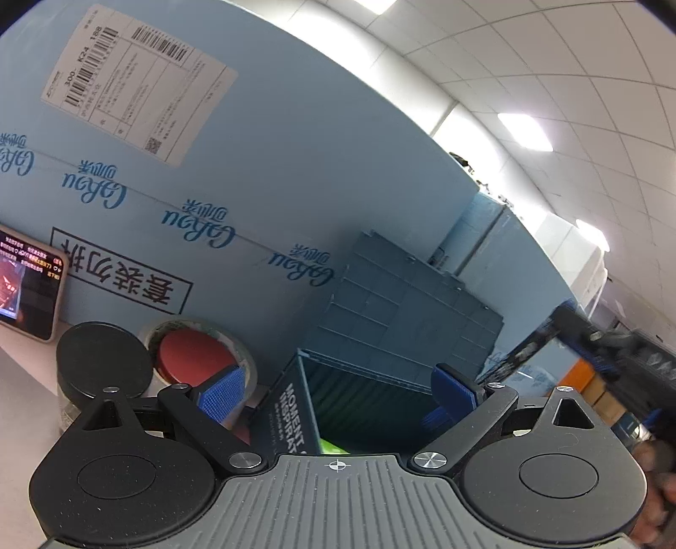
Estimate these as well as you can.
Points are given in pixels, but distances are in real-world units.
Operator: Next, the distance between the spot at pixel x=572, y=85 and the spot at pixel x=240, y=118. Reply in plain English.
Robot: Around 2766mm.
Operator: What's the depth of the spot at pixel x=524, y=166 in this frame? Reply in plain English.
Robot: The camera is 3877mm from the spot at pixel x=524, y=166.
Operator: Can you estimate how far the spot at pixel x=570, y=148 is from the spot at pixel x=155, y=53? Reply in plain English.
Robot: My estimate is 3720mm.
